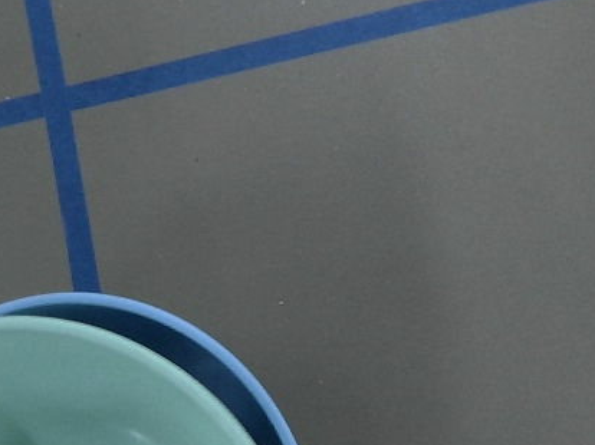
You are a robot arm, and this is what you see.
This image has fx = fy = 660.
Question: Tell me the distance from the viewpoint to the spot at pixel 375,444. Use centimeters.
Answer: Around 22.7 cm.

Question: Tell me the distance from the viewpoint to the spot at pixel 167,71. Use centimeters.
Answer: Around 24.5 cm.

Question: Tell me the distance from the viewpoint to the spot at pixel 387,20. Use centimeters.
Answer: Around 24.5 cm.

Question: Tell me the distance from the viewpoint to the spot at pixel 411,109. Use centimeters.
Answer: Around 24.1 cm.

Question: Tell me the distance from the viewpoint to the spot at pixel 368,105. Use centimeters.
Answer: Around 24.2 cm.

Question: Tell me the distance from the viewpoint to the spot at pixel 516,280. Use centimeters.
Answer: Around 23.3 cm.

